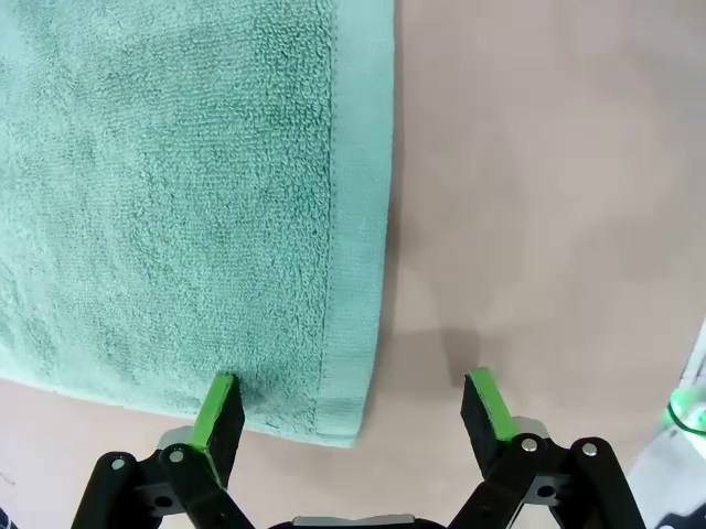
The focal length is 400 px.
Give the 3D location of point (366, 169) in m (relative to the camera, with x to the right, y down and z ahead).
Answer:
(0.005, -0.032, 0.120)

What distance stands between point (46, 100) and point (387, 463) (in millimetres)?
213

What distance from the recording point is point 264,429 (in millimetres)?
164

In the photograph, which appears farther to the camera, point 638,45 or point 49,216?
point 49,216

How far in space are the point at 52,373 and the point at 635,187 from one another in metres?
0.277

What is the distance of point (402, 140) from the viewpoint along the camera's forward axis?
0.381 ft

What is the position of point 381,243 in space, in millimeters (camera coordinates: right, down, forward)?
(9, -9, 127)

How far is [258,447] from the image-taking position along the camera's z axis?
169mm

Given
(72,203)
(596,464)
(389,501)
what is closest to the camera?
(596,464)

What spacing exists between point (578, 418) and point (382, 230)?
12.6cm

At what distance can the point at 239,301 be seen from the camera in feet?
0.455

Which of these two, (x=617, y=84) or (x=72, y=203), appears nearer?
(x=617, y=84)

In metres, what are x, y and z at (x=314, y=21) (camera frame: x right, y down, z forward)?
(-0.011, -0.074, 0.102)

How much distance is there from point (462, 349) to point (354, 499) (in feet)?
0.336

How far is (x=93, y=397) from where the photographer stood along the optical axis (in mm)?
167

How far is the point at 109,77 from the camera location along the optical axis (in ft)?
0.362

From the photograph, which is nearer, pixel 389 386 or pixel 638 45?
pixel 638 45

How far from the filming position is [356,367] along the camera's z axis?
147mm

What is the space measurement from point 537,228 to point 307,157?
7.9cm

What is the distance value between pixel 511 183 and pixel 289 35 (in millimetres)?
82

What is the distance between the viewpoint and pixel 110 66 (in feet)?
0.357

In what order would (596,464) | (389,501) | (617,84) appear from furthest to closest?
(389,501) → (617,84) → (596,464)

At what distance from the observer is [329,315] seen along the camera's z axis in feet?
0.454
